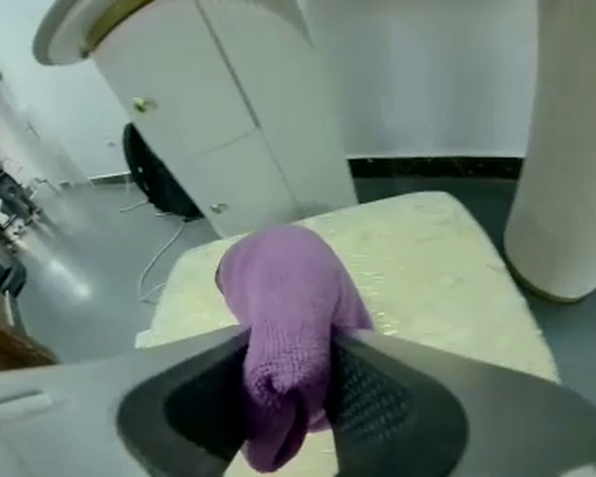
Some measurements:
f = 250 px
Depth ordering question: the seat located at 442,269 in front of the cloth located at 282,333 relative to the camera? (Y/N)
N.

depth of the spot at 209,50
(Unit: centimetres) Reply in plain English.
The distance from the camera to the spot at 209,50 is 25.6 centimetres.

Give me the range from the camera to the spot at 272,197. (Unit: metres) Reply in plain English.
From the viewpoint of this photo, the spot at 272,197 is 0.448 metres away.

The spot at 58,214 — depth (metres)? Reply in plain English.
Relative to the camera, the spot at 58,214 sits at a depth of 2.064 metres.

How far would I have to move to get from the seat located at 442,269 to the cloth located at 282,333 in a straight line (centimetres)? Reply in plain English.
Between the seat located at 442,269 and the cloth located at 282,333, the distance is 14.1 centimetres.

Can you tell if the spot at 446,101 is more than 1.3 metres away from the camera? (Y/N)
N.

